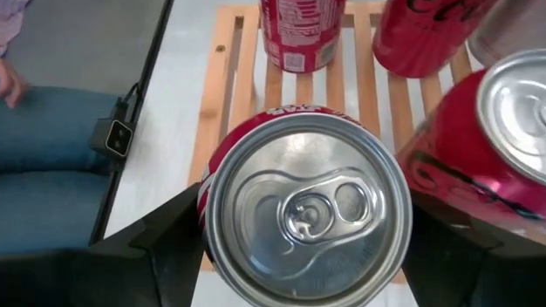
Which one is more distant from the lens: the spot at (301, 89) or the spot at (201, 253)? The spot at (301, 89).
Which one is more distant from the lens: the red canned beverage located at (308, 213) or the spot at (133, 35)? The spot at (133, 35).
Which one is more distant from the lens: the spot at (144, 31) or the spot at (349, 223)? The spot at (144, 31).
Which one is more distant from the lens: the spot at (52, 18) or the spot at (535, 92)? The spot at (52, 18).
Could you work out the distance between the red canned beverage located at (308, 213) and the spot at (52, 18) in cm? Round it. Roughly 201cm.
